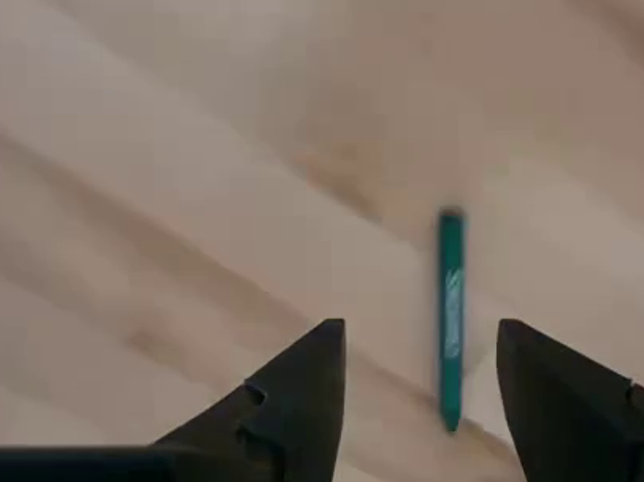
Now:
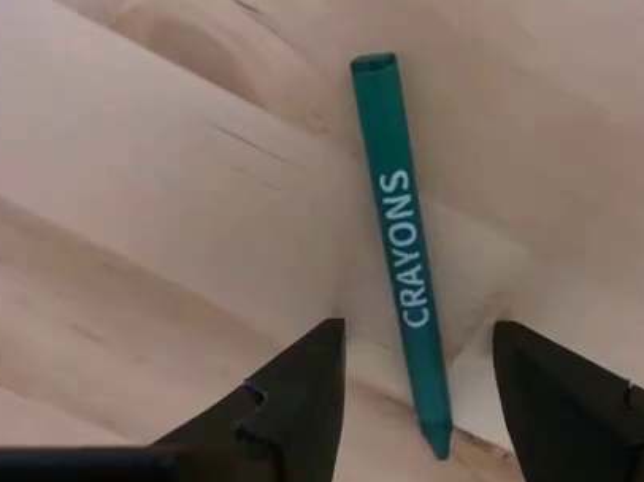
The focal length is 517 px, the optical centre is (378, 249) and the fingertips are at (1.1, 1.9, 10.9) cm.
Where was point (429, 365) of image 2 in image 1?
[452, 380]
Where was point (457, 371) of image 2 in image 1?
[471, 385]
